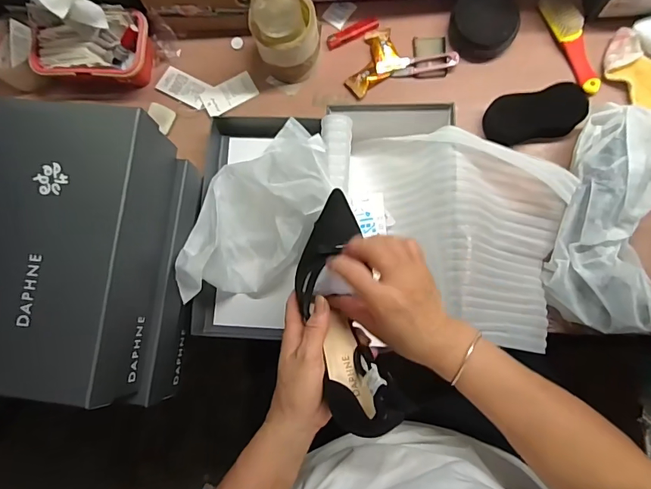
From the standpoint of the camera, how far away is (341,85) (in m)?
0.649

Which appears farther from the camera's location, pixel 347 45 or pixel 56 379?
pixel 347 45

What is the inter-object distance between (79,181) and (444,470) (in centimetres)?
45.3

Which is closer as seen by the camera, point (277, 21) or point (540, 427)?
point (540, 427)

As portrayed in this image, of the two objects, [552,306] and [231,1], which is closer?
[552,306]

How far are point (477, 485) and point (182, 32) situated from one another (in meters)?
0.697

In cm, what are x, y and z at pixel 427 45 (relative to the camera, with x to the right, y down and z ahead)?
(14.9, -28.6, 64.5)

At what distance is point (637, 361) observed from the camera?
2.512ft

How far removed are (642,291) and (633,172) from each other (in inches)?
5.42

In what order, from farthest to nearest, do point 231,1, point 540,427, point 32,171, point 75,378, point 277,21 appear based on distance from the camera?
point 231,1, point 277,21, point 32,171, point 75,378, point 540,427

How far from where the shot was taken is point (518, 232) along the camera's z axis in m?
0.536

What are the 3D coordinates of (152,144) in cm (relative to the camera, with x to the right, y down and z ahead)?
(-18.8, -10.7, 48.5)

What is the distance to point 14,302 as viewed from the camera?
42.3cm

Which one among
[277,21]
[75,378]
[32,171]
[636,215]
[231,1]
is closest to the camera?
[75,378]

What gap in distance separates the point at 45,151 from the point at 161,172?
0.370ft

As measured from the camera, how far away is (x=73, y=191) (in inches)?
17.76

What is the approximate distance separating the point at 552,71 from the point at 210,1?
0.494m

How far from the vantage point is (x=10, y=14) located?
67.9cm

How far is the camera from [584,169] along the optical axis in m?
0.524

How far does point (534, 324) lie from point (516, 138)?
0.873ft

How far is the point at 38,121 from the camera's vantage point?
0.458m

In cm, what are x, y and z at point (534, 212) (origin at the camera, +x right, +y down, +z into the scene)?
(26.5, -3.9, 54.3)

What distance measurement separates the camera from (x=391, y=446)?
0.425 meters
